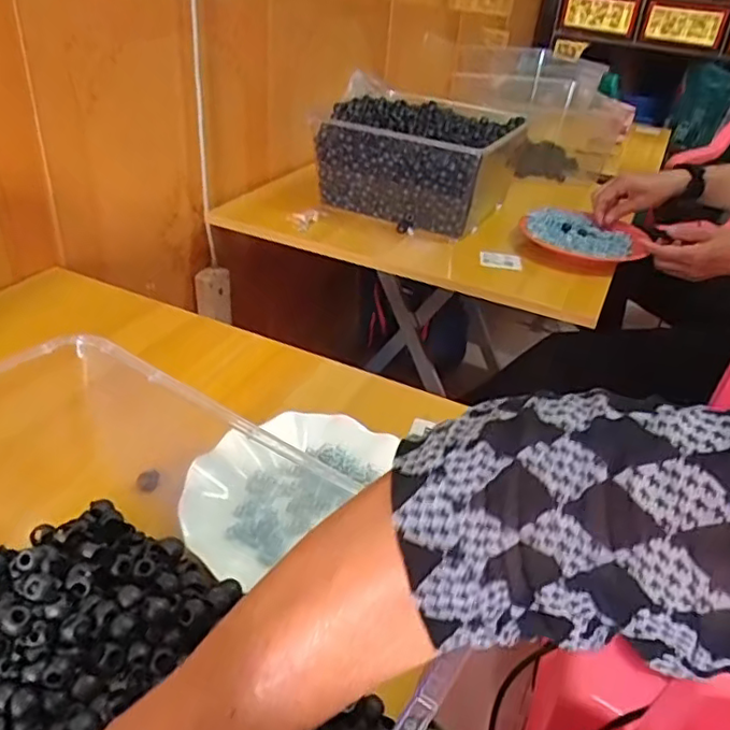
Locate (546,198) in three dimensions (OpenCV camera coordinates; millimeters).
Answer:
(400, -367, 1395)

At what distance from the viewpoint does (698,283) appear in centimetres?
95.3

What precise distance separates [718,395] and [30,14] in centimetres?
89.6

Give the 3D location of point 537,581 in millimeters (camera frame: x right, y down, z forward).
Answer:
(59, 75, 221)

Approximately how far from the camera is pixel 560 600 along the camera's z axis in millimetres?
222

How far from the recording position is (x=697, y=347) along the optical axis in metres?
1.075

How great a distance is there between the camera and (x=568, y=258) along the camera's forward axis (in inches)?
36.84

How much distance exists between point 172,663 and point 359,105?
0.902 m

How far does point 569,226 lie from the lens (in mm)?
1013

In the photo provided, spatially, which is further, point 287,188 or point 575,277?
point 287,188

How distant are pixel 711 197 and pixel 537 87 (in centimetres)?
65.7

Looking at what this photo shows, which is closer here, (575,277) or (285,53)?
(575,277)

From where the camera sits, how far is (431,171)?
94.0 centimetres

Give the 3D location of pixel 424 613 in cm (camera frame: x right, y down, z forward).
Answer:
(2.1, 8.7, 22.4)

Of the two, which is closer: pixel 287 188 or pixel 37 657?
pixel 37 657

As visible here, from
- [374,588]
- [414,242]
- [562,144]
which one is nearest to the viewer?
[374,588]

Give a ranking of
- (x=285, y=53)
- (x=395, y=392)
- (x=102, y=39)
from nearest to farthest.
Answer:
(x=395, y=392)
(x=102, y=39)
(x=285, y=53)

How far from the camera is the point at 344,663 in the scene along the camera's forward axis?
0.230 m

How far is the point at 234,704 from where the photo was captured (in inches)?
8.90

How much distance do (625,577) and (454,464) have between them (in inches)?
2.61

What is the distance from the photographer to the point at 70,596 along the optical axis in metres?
0.371

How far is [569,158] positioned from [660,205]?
498 millimetres

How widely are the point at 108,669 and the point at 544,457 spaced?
10.68 inches
